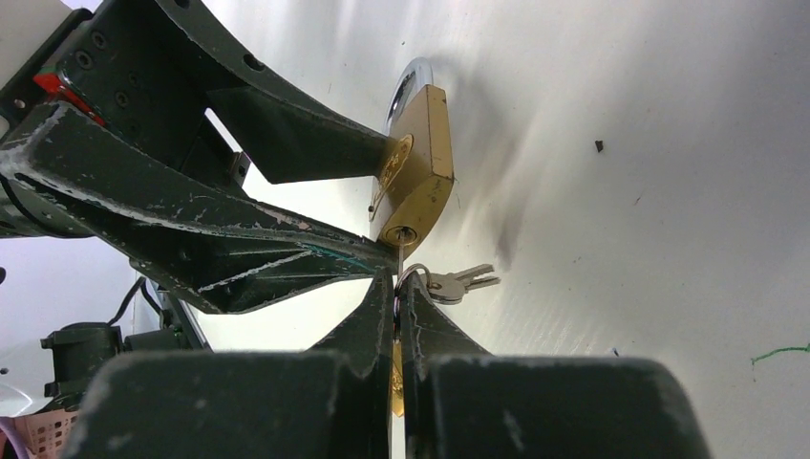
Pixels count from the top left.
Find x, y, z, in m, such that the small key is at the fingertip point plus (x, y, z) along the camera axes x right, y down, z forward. [0.020, 0.003, 0.006]
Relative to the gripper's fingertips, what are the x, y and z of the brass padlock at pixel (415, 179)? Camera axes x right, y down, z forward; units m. [0.006, -0.035, -0.004]
